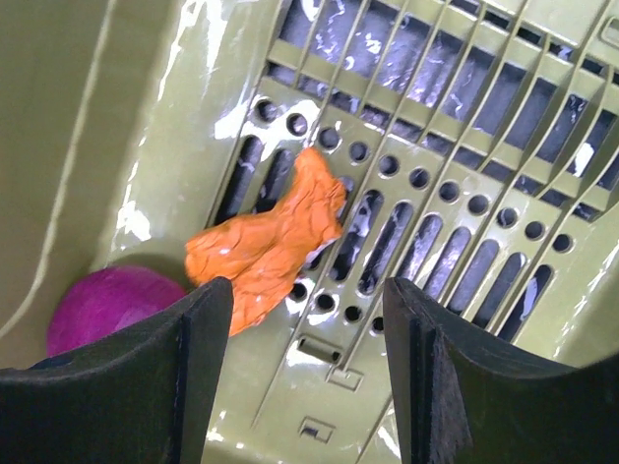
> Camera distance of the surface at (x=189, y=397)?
101 mm.
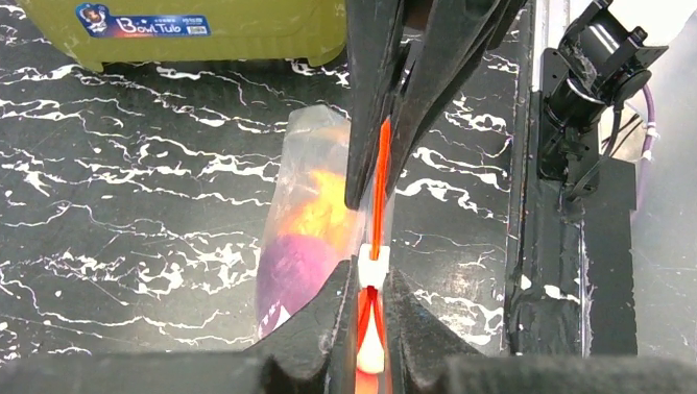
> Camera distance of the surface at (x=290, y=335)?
87 mm.
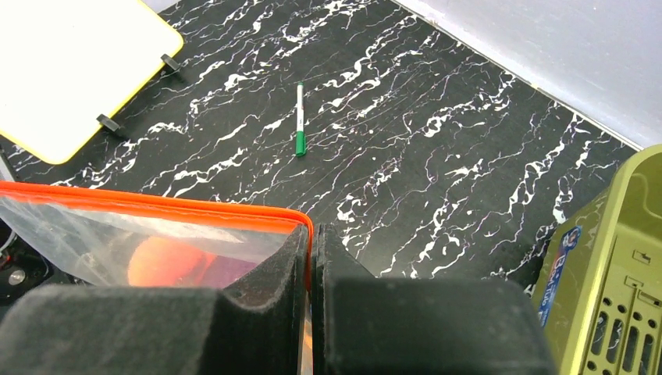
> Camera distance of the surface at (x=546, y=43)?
513 mm.
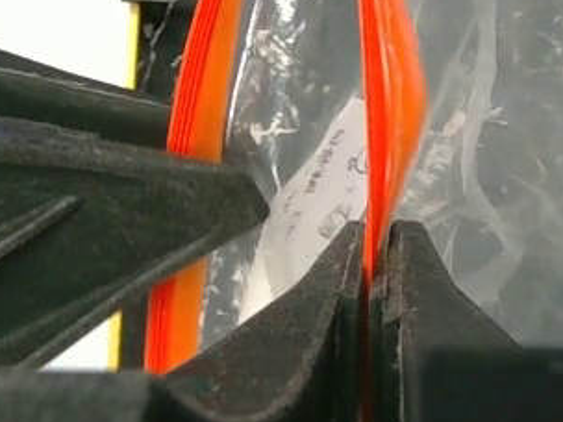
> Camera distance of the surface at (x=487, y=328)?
90 mm.
